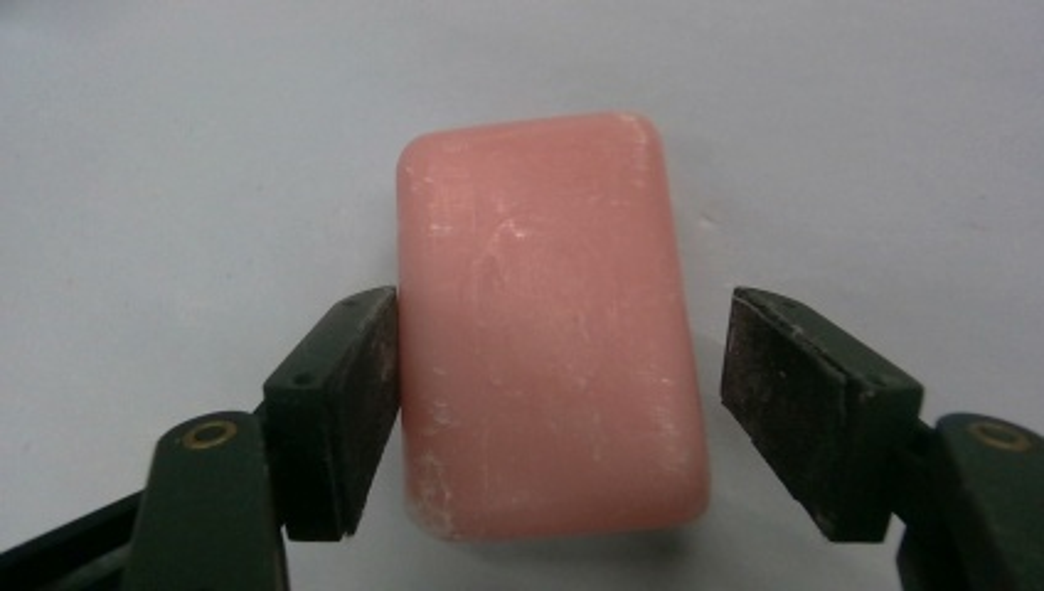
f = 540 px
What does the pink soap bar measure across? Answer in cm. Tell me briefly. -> Probably around 4.4 cm.
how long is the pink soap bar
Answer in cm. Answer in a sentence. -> I'd guess 6.4 cm.
